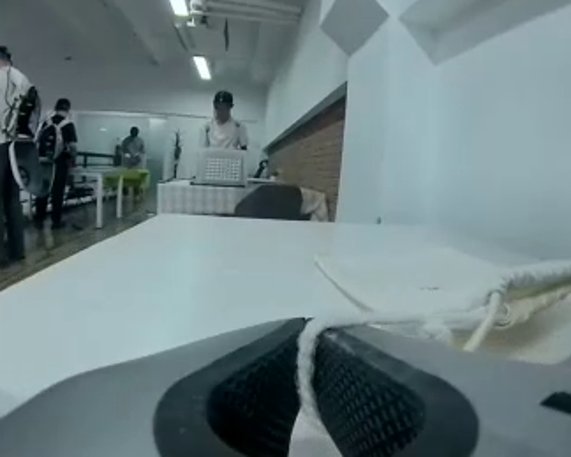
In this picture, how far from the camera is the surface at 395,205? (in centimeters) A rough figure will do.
84 centimeters
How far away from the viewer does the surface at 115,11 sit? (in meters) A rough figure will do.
3.10 meters
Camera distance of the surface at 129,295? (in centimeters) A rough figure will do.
27 centimeters
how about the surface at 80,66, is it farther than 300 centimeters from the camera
yes
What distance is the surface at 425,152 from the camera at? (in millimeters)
813 millimeters
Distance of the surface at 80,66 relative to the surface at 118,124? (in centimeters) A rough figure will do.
157 centimeters
